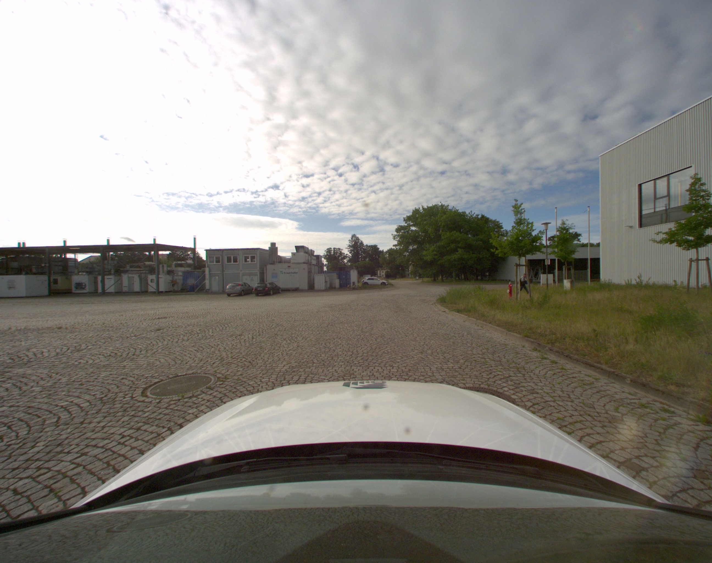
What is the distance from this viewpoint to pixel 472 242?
44781mm

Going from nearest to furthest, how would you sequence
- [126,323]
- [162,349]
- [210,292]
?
[162,349]
[126,323]
[210,292]

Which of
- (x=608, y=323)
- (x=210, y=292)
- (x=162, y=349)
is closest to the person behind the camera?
(x=162, y=349)

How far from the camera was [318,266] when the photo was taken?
43405 mm

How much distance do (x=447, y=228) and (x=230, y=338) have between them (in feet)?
170

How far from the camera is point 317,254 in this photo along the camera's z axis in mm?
44970

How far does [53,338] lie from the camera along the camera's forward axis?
749cm

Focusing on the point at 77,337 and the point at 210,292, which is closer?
the point at 77,337

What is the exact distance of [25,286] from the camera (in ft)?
115

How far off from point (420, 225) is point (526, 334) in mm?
50046

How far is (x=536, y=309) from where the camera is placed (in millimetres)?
10647

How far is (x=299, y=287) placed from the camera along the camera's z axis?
1407 inches

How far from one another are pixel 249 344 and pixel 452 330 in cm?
559

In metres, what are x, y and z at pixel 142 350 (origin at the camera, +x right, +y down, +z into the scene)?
(-4.72, 1.51, 5.77)

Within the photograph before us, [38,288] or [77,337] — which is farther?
[38,288]

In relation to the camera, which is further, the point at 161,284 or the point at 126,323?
the point at 161,284

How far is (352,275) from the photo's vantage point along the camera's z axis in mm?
37256

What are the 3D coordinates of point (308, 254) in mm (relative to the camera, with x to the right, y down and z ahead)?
(-7598, -3592, 38485)

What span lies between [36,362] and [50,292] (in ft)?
164

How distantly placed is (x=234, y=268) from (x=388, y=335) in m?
33.8

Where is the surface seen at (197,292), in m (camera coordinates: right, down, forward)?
(-22.17, 1.72, 36.08)

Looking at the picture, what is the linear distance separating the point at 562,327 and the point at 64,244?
6960 cm

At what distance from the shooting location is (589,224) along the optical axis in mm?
26814
